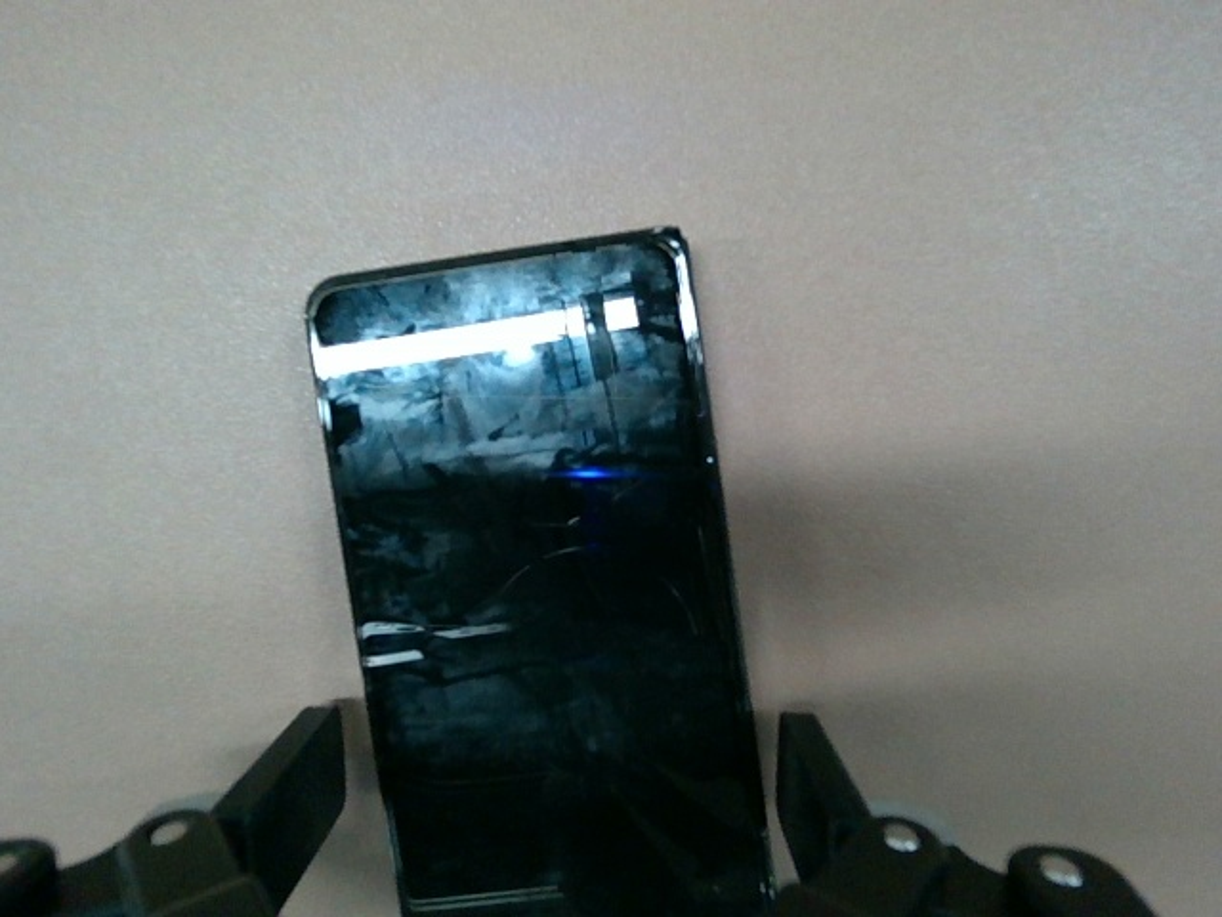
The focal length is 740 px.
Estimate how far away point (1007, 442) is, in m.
0.147
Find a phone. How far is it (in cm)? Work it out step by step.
Location: (516, 396)
Endpoints: (355, 624), (731, 568)
Span in pixels = √((731 − 355)² + (624 − 568)²) = 380 px
True span ≈ 7.0 cm
Depth = focal length × true span / span in pixels = 740 × 7.0 / 380 = 13.6 cm
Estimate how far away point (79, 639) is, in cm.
14.4
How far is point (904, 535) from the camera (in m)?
0.147
